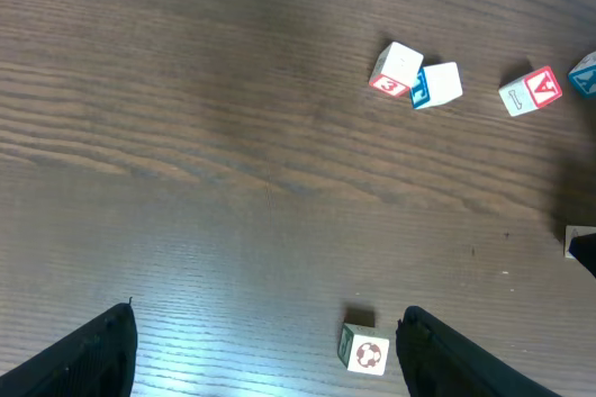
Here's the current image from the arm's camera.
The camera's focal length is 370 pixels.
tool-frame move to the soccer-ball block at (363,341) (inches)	right 3; down 6; forward 5
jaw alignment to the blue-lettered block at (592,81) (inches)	right 12; up 1
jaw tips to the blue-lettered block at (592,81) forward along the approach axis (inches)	11
